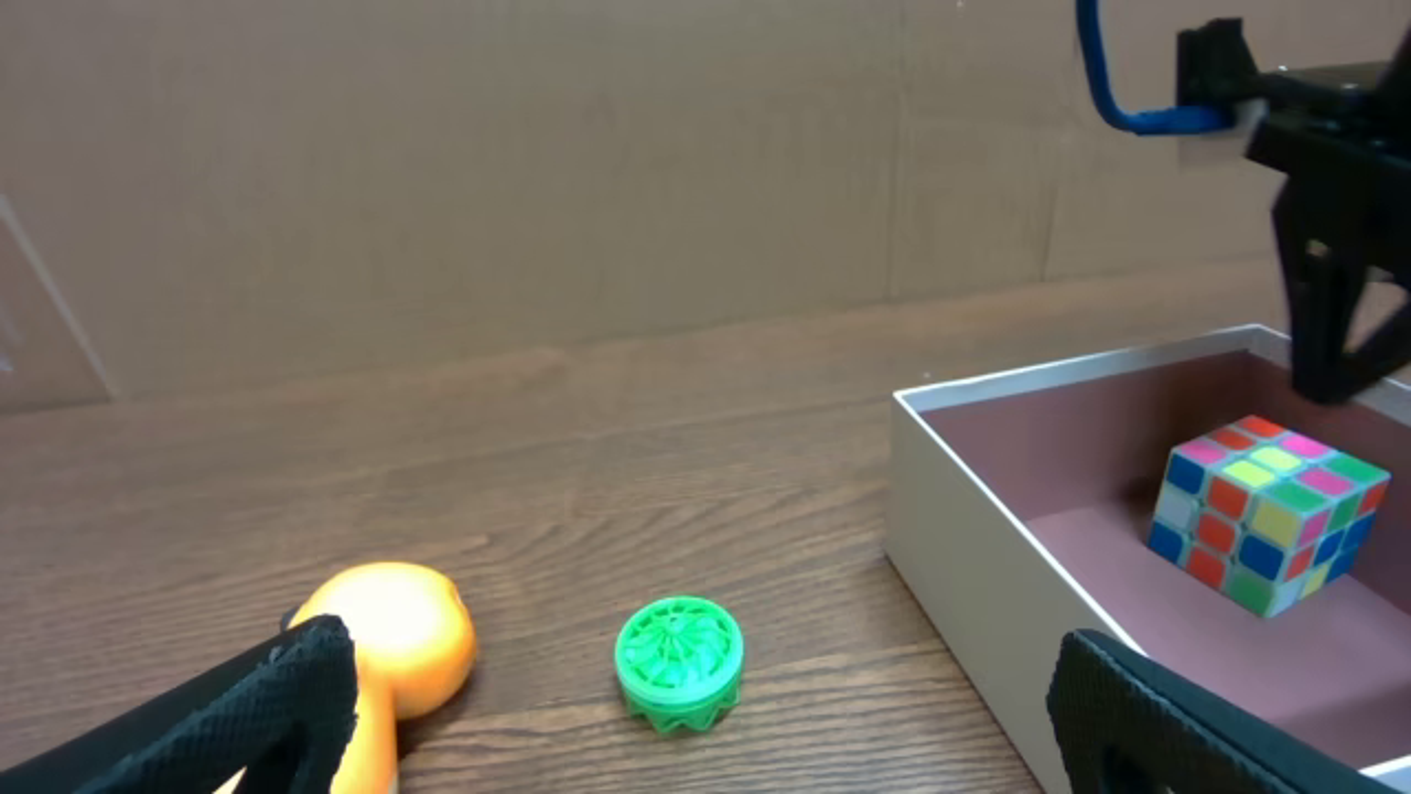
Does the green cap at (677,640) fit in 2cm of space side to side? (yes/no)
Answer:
no
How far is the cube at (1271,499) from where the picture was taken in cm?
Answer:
roughly 28.1cm
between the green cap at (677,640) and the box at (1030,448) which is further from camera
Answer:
the box
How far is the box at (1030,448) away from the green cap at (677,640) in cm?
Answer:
roughly 18.8cm
